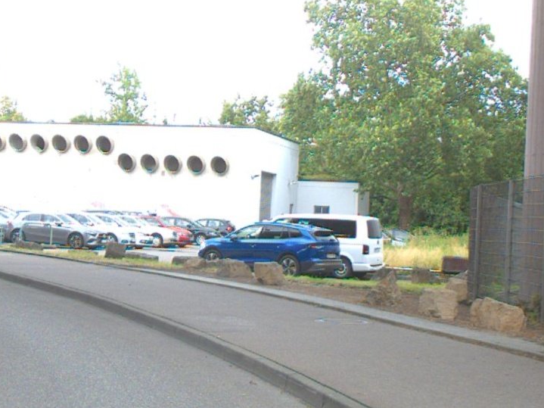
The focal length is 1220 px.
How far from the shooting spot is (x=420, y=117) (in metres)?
79.2

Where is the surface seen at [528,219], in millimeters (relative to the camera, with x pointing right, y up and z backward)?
(4175, -248, -20350)

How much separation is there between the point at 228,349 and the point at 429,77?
69.7m

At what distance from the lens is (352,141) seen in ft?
264

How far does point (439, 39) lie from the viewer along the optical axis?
7893cm

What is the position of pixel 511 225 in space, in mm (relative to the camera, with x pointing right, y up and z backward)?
(4092, -344, -21370)

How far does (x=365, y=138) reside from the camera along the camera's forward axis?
257ft

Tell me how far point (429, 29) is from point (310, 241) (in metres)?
45.5

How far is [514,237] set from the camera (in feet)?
69.8

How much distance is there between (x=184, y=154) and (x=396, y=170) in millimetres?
14699

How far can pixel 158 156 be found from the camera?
7522 cm

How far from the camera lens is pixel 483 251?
23.6 m

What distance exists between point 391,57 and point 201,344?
223 feet

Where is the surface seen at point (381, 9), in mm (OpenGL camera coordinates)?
(7144, 12122, -80818)

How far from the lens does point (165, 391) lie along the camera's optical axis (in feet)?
33.3

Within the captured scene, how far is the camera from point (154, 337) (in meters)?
14.2
